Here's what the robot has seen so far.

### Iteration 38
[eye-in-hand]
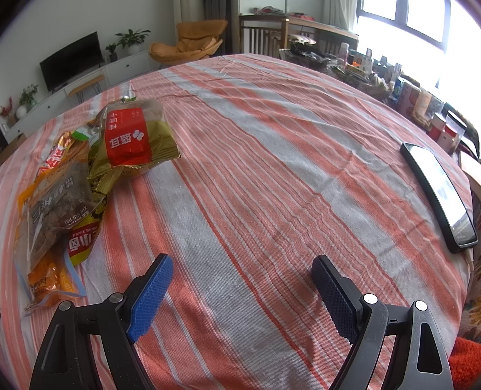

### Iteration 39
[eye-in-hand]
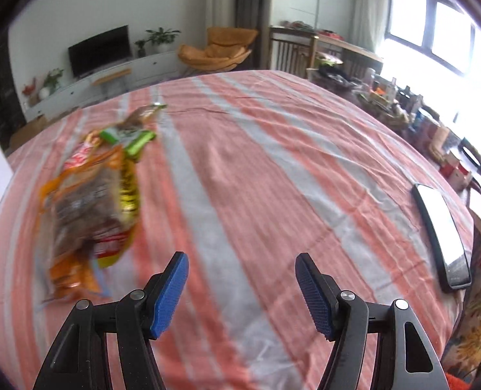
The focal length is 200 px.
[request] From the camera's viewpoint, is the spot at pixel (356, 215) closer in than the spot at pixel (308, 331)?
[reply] no
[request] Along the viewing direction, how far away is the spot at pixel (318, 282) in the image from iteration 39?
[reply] 8.0 cm
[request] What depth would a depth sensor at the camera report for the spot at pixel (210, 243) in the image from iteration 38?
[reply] 12.7 cm
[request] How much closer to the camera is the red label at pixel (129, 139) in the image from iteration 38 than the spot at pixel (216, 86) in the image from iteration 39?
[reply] 29.1 cm
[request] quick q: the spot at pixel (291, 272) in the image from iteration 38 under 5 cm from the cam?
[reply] no
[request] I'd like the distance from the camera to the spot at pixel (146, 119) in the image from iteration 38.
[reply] 14.4 cm
